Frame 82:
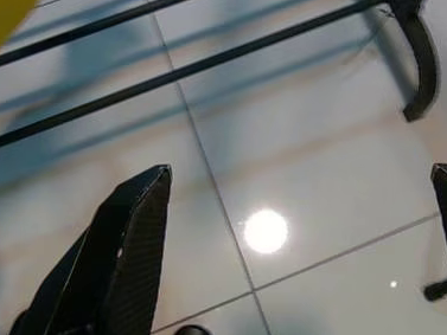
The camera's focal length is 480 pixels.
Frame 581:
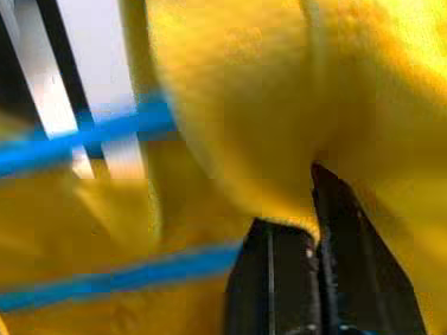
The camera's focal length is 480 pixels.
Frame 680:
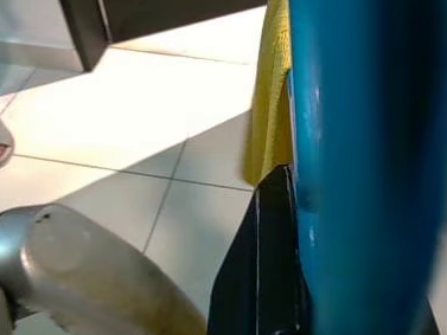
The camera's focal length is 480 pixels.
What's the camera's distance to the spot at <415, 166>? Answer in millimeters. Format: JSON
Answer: {"answer_mm": 55}
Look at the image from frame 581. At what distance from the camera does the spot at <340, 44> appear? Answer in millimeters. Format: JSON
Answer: {"answer_mm": 65}
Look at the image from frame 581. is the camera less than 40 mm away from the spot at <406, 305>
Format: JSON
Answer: {"answer": false}
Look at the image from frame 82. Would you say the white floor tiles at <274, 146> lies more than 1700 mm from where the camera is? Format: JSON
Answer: {"answer": false}
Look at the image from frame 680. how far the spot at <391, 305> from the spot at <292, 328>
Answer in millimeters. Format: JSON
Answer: {"answer_mm": 14}
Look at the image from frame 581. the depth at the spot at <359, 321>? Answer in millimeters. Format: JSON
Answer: {"answer_mm": 68}
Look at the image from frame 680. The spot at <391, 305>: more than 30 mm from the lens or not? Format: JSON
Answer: {"answer": true}
